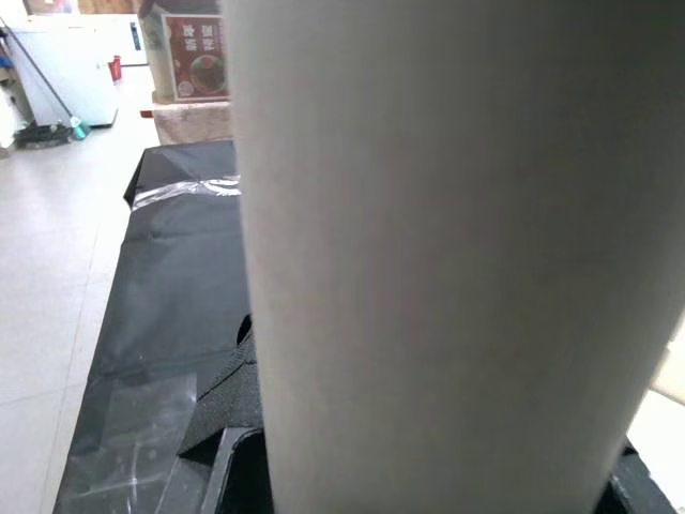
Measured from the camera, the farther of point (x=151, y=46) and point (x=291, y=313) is point (x=151, y=46).
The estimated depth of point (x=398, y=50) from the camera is 36 mm.
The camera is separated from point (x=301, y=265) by 48 mm.
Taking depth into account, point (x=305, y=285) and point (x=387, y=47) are 26 mm apart.
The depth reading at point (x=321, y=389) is 53 mm.
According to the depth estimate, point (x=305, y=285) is 48 mm from the camera.
